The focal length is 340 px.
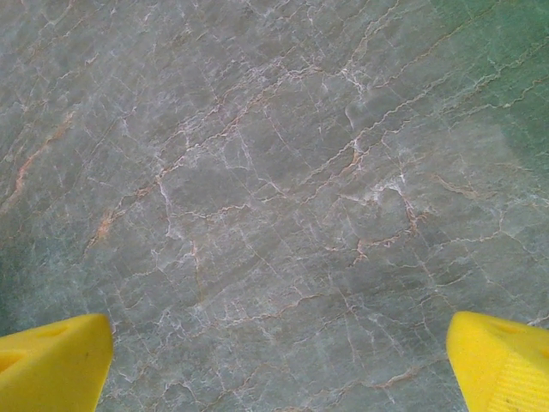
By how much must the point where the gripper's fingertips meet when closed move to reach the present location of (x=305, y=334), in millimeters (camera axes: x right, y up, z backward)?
(16, -40, -99)

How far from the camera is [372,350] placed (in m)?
0.178

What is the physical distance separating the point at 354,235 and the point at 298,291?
1.83 inches

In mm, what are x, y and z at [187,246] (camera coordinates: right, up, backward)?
(-61, -29, -226)

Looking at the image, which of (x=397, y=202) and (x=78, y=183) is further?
(x=78, y=183)

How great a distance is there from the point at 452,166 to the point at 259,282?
12.6cm

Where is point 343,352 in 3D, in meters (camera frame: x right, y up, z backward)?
(0.036, -0.082, -0.184)

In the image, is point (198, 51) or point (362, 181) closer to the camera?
point (362, 181)

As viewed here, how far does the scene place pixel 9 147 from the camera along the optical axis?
30.6cm

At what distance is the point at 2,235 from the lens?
0.300 metres

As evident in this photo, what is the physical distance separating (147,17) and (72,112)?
101 mm

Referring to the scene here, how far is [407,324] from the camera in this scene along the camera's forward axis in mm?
173

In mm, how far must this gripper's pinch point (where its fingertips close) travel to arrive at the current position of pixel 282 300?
108

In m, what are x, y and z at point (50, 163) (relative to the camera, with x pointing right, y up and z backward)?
(-0.195, 0.034, -0.284)

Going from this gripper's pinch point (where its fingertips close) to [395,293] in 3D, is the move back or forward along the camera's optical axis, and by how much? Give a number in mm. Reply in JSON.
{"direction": "forward", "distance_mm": 83}

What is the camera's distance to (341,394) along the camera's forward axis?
18.2 cm

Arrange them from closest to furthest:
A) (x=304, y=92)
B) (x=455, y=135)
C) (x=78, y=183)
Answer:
(x=455, y=135) → (x=304, y=92) → (x=78, y=183)

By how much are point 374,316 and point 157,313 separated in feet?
0.477

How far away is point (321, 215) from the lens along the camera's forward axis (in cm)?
19.5

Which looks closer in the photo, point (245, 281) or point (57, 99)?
point (245, 281)

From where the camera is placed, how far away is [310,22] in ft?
0.679

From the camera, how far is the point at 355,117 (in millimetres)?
192

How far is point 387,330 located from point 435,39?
15.8 centimetres

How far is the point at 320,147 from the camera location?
0.198m

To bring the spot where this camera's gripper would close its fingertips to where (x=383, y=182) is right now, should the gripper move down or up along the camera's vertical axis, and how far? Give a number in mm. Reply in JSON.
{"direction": "up", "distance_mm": 47}

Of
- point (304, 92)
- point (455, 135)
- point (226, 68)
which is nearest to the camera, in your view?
point (455, 135)
